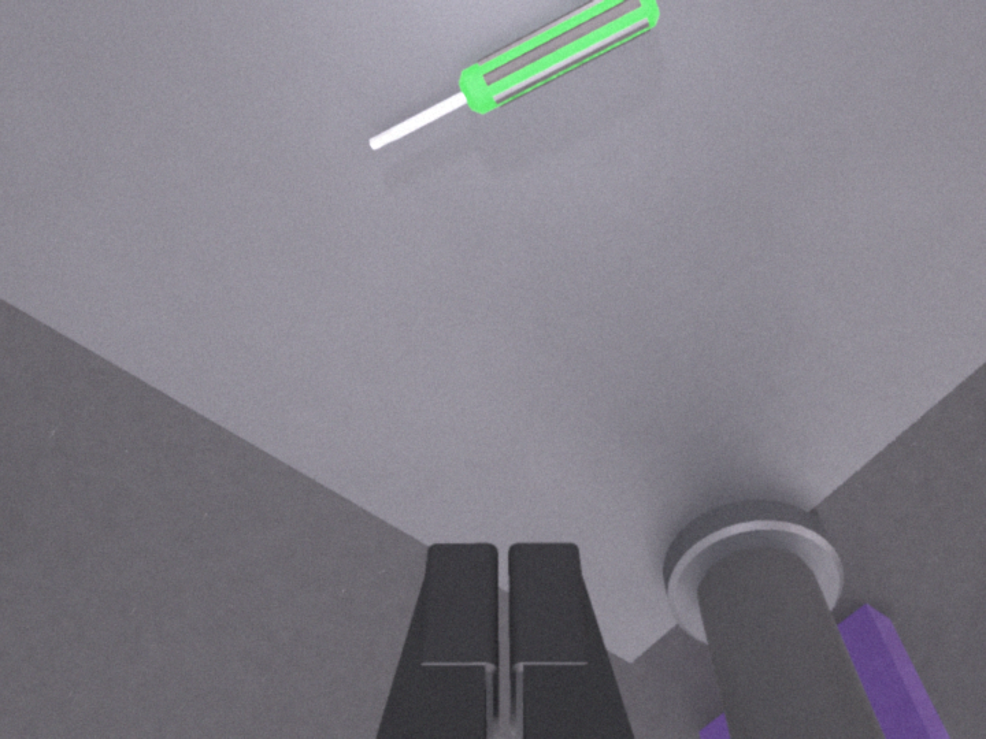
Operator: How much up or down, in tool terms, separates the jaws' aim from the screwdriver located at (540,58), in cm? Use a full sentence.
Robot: Looking through the wrist camera, the vertical separation between the gripper's forward line and the screwdriver located at (540,58) is 1.2 cm up.
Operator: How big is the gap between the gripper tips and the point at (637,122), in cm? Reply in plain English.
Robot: Straight-line range from the fingertips to the point at (637,122): 30.5 cm.
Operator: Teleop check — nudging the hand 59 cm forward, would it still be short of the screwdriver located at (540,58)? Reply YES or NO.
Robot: NO.
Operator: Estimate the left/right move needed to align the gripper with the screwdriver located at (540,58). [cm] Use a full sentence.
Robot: To line the gripper up with the screwdriver located at (540,58), it needs to move 1.5 cm to the right.
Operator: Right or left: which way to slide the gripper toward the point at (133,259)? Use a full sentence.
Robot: Aligning the TCP with the point at (133,259) requires a shift to the left.
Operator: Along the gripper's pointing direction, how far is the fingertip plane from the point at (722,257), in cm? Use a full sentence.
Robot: In the gripper's forward direction, the gap from the tips to the point at (722,257) measures 30.1 cm.
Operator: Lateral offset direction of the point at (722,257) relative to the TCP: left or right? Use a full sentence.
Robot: To grasp the point at (722,257), the jaws have to slide right.
